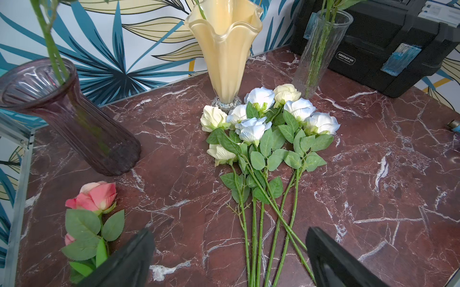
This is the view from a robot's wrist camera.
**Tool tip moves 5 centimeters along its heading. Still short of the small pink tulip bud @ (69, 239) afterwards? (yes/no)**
Yes.

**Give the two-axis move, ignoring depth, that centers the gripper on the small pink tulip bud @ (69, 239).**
Left: 28.1 centimeters and down: 18.1 centimeters.

